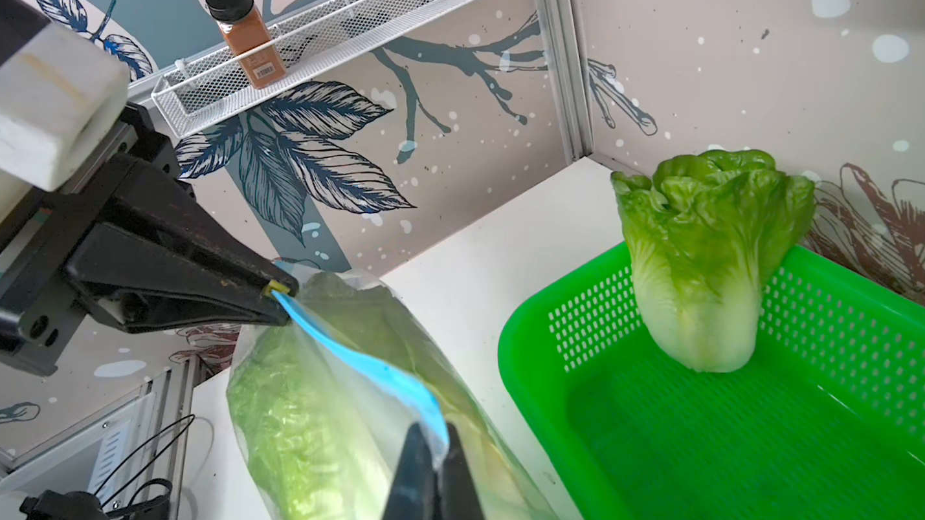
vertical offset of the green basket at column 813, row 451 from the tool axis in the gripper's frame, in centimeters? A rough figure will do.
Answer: Move the gripper 23 centimeters down.
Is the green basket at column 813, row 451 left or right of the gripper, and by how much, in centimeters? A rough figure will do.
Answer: 29 centimeters to the right, roughly.
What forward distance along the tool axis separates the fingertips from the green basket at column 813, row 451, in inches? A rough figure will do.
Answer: Looks like 6 inches.
